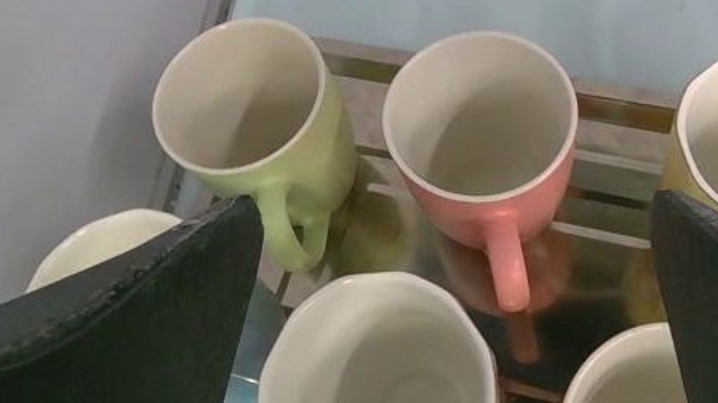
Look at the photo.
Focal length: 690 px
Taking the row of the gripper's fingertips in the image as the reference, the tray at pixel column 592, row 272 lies below it.
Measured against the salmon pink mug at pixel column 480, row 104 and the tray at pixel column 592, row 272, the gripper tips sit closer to the salmon pink mug.
